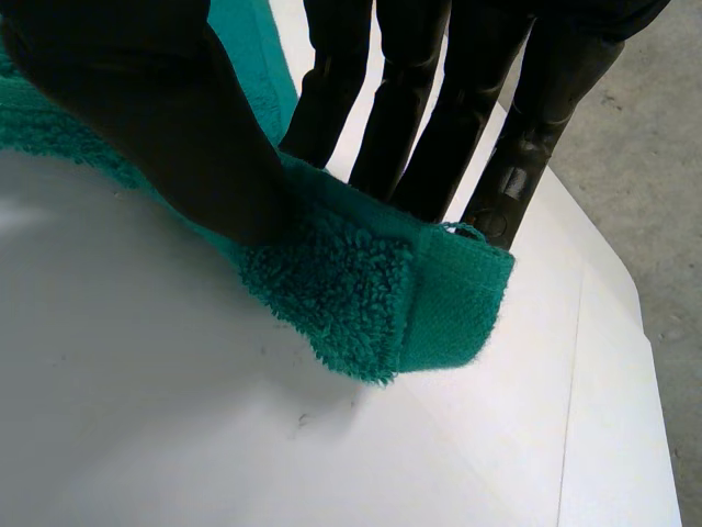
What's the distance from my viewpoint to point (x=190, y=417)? About 0.125m.
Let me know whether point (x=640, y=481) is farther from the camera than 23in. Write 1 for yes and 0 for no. 0
